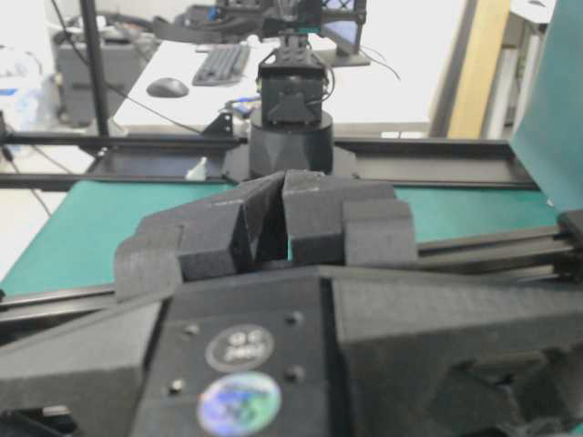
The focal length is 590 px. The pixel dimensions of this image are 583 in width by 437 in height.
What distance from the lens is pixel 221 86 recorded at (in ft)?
3.874

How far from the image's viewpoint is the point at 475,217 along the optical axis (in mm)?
733

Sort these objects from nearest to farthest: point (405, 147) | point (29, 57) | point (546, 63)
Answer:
point (546, 63)
point (405, 147)
point (29, 57)

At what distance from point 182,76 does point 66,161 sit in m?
0.404

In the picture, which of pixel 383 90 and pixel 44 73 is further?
pixel 44 73

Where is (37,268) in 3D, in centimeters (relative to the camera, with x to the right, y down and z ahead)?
(-27.1, 4.5, 64.0)

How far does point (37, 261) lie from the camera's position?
650 mm

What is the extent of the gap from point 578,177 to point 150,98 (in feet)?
2.587

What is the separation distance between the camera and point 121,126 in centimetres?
101.4

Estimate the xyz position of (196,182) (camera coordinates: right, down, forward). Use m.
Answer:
(-0.125, -0.060, 0.806)

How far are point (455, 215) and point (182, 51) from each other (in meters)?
0.898

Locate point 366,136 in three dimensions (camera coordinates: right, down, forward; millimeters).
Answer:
(138, -159, 1038)

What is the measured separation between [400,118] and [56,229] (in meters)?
0.611

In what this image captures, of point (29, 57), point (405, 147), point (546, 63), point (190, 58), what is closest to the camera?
point (546, 63)

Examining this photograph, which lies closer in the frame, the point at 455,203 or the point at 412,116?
the point at 455,203

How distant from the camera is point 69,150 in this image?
94.3 centimetres

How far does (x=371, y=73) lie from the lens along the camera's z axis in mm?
1266

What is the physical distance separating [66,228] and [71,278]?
10.4 centimetres

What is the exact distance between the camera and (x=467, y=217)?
0.733 m

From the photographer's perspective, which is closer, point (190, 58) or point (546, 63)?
point (546, 63)

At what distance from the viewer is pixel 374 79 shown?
1.229 m

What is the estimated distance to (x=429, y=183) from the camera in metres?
0.805

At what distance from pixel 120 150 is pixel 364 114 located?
16.99 inches
